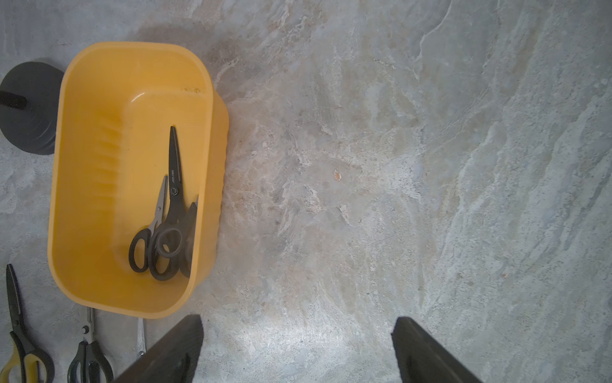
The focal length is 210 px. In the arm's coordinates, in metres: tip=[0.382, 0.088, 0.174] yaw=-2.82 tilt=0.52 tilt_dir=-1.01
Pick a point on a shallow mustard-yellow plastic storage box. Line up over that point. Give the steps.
Shallow mustard-yellow plastic storage box: at (134, 88)
Going straight down, the gripper lands at: (316, 255)
Gap right in the picture ~ -0.224 m
Gap up in the picture ~ 0.191 m
Picture right, in the arm's axes = (cos(yaw), sin(yaw)) = (cos(-2.82), sin(-2.82)) = (-0.949, -0.316)
Picture up, in the arm's axes = (-sin(yaw), cos(yaw)) = (0.316, -0.949)
Move = gap right * picture right + gap up * picture up = -0.224 * (-0.949, -0.316) + 0.191 * (0.316, -0.949) = (0.273, -0.110) m
New position = tip + move = (0.382, 0.088) + (0.273, -0.110) = (0.655, -0.022) m
Length of the move = sqrt(0.273**2 + (-0.110)**2) = 0.294 m
Lined up to begin with (within 0.02 m)? 0.294 >= 0.02, so no
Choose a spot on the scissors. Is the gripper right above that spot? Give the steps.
Scissors: at (90, 361)
Going straight down, the gripper lands at: (316, 255)
Gap right in the picture ~ -0.304 m
Gap up in the picture ~ -0.139 m
Picture right, in the arm's axes = (cos(yaw), sin(yaw)) = (cos(-2.82), sin(-2.82)) = (-0.949, -0.316)
Picture up, in the arm's axes = (-sin(yaw), cos(yaw)) = (0.316, -0.949)
Move = gap right * picture right + gap up * picture up = -0.304 * (-0.949, -0.316) + (-0.139) * (0.316, -0.949) = (0.245, 0.228) m
New position = tip + move = (0.382, 0.088) + (0.245, 0.228) = (0.627, 0.316) m
Length of the move = sqrt(0.245**2 + 0.228**2) = 0.335 m
Lined up (within 0.02 m)? 0.335 >= 0.02, so no
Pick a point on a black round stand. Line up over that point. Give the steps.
Black round stand: at (41, 85)
Going straight down, the gripper lands at: (316, 255)
Gap right in the picture ~ -0.357 m
Gap up in the picture ~ 0.201 m
Picture right, in the arm's axes = (cos(yaw), sin(yaw)) = (cos(-2.82), sin(-2.82)) = (-0.949, -0.316)
Picture up, in the arm's axes = (-sin(yaw), cos(yaw)) = (0.316, -0.949)
Move = gap right * picture right + gap up * picture up = -0.357 * (-0.949, -0.316) + 0.201 * (0.316, -0.949) = (0.402, -0.078) m
New position = tip + move = (0.382, 0.088) + (0.402, -0.078) = (0.784, 0.010) m
Length of the move = sqrt(0.402**2 + (-0.078)**2) = 0.409 m
Lined up to begin with (within 0.02 m)? 0.409 >= 0.02, so no
